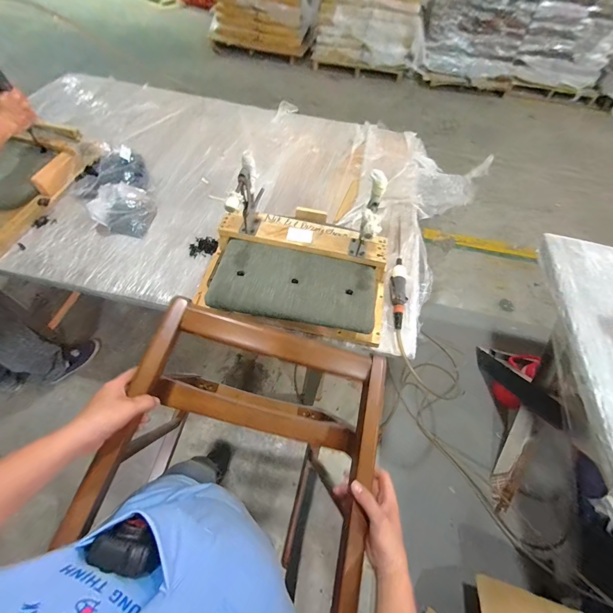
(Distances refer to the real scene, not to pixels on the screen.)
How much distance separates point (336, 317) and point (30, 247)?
963mm

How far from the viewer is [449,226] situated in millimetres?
2062

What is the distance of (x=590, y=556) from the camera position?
3.823ft

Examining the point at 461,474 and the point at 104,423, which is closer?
the point at 104,423

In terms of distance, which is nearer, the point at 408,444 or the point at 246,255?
the point at 246,255

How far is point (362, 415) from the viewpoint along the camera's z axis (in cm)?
55.8

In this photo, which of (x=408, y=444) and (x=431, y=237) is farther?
(x=431, y=237)

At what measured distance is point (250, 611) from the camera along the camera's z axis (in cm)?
30.6

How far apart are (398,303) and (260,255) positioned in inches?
16.57

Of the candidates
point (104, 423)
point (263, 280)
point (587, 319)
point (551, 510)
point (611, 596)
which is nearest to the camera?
point (104, 423)

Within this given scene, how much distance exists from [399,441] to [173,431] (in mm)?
1063

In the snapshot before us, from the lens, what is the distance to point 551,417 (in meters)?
1.158

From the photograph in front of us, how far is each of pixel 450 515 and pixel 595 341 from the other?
0.932m

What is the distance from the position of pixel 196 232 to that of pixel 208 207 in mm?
134

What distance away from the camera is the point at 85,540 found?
0.817 ft

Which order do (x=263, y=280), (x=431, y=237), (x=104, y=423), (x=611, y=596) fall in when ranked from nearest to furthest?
(x=104, y=423) < (x=263, y=280) < (x=611, y=596) < (x=431, y=237)

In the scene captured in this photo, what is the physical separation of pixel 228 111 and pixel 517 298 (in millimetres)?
2010

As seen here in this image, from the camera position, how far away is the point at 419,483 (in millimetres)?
1383

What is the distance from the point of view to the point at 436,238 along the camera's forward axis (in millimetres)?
2080

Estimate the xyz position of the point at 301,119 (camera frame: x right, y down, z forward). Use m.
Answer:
(-0.024, -0.927, 1.493)

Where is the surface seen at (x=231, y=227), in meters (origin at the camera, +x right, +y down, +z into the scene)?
(-0.222, -0.236, 0.897)

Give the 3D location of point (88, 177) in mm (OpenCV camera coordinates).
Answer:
(-738, -434, 1018)

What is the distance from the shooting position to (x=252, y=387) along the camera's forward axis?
155.2 centimetres
